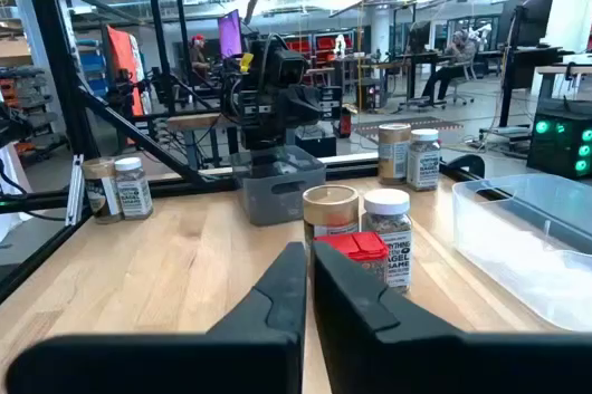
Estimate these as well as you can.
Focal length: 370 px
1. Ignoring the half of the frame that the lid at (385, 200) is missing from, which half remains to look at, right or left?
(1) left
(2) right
2
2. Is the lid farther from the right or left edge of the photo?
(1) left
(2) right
1
